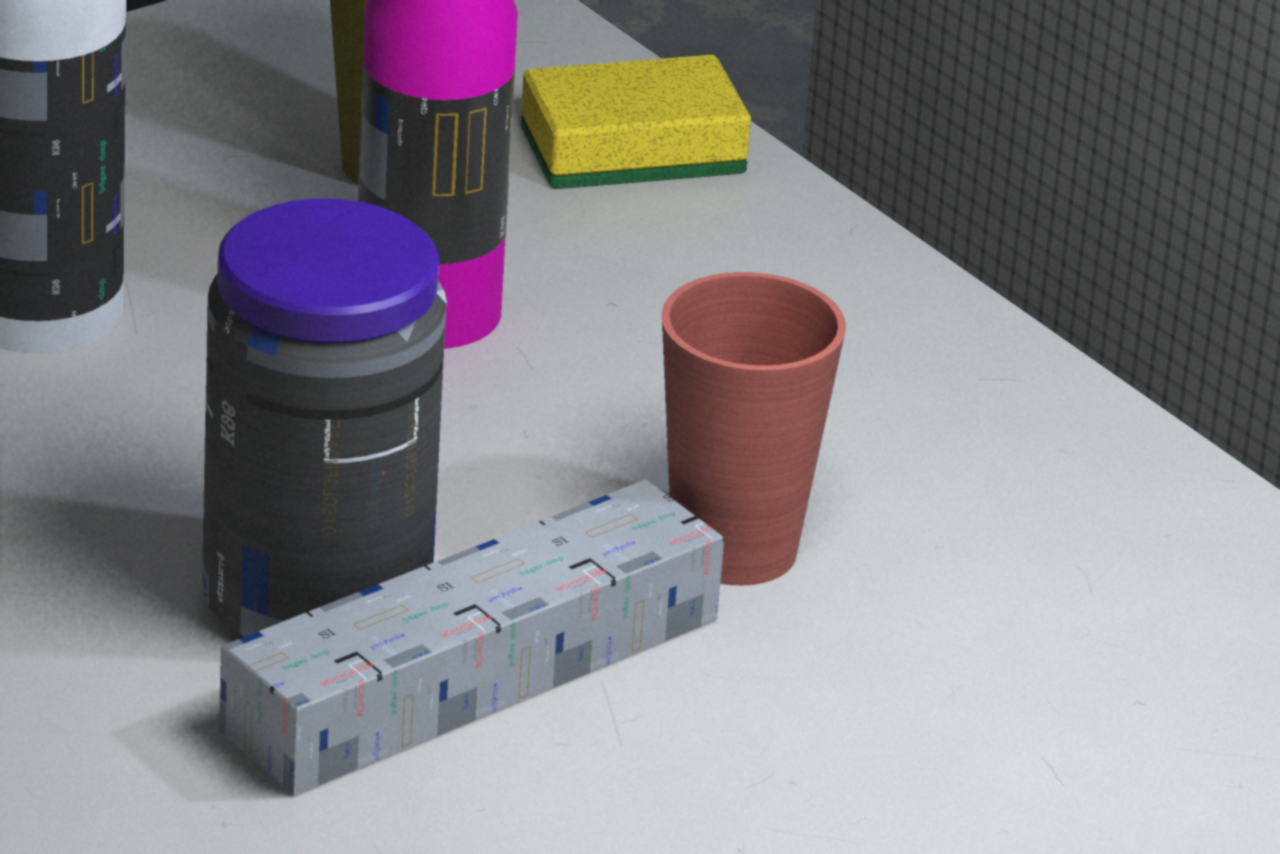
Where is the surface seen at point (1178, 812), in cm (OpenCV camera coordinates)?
(19.2, 13.8, 186.1)

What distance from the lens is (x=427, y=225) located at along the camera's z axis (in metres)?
2.058

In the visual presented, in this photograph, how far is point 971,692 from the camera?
1915mm

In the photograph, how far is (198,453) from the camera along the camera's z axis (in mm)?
2017

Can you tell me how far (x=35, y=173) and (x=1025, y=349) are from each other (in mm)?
408

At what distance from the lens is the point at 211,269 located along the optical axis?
213.1 cm

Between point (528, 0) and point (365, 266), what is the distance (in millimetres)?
511

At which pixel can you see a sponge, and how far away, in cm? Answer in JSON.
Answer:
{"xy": [634, 121], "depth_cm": 219.7}

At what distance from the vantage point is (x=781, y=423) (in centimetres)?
191.7

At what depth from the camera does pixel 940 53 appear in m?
2.527

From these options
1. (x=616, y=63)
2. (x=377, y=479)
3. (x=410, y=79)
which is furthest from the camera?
(x=616, y=63)

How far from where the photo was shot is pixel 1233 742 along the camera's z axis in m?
1.899

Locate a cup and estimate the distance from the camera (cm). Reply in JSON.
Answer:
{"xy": [748, 410], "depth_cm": 191.1}

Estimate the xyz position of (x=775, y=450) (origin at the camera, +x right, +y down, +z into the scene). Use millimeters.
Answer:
(50, 9, 1925)

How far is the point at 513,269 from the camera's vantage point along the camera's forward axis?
2.146 metres

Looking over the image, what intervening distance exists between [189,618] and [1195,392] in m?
0.678

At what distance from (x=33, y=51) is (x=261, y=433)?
22.5cm

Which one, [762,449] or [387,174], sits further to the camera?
[387,174]

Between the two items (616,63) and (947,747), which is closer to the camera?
(947,747)
